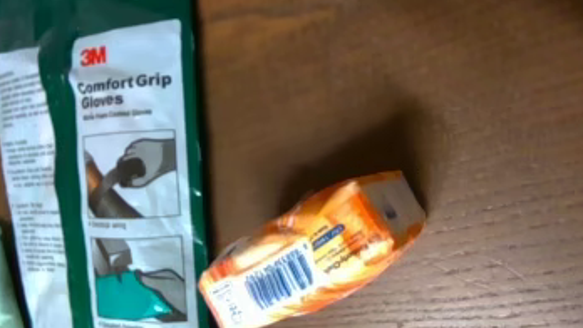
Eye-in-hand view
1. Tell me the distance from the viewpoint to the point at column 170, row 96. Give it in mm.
238 millimetres
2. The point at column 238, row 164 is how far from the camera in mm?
243 millimetres
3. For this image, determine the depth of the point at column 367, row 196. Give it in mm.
167 millimetres
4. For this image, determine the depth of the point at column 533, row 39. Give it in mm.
188 millimetres
